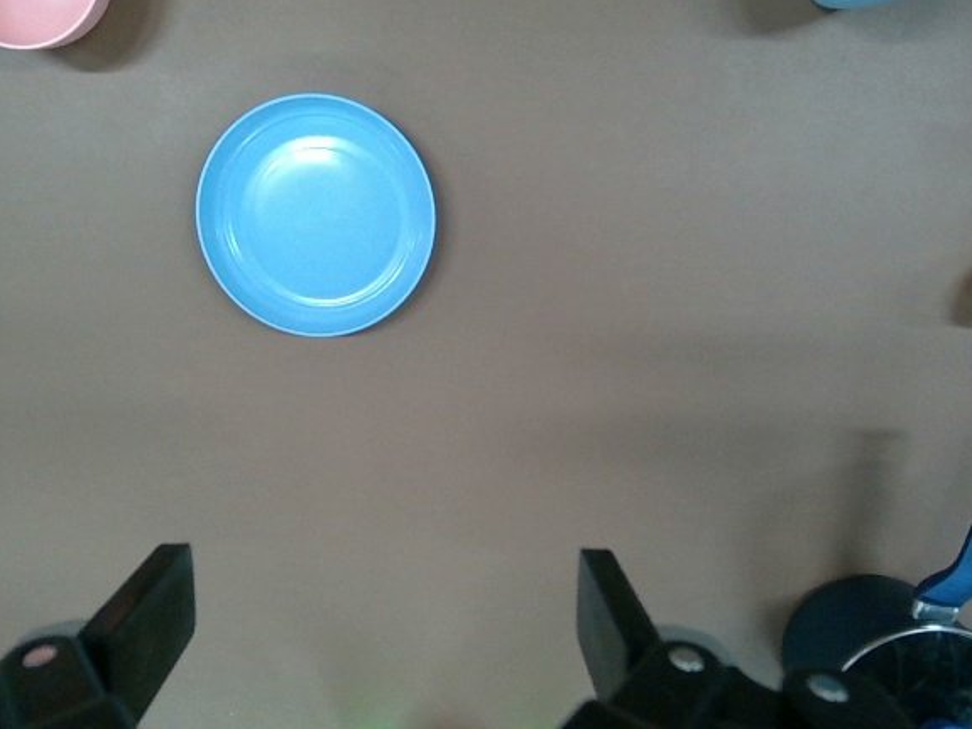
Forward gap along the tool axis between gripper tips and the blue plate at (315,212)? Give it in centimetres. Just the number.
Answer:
40.9
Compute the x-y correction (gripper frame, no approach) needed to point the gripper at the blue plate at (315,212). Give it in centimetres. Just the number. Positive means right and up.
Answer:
(-8.7, 11.0)
